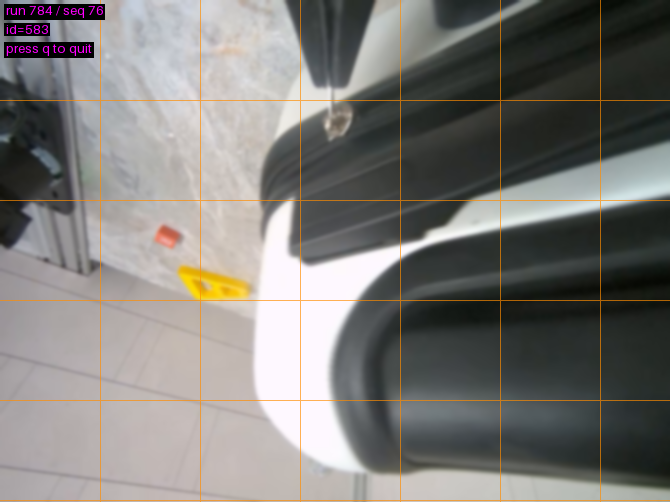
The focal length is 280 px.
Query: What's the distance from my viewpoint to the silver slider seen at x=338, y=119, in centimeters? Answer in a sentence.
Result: That's 11.7 centimetres.
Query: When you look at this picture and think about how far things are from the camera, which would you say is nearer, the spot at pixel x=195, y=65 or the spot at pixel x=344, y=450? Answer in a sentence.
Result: The spot at pixel x=344, y=450 is nearer the lens.
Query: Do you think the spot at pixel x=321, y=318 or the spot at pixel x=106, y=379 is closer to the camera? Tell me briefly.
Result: The spot at pixel x=321, y=318, I think.
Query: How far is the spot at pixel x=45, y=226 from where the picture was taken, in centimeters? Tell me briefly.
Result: 47.6 centimetres from the camera.
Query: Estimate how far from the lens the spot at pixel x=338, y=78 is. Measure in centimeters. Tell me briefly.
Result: Somewhere near 7.9 centimetres.
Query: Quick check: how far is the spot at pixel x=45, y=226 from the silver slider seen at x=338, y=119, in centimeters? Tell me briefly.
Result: Roughly 62.0 centimetres in a straight line.
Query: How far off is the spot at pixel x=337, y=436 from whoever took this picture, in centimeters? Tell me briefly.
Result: 7.5 centimetres from the camera.
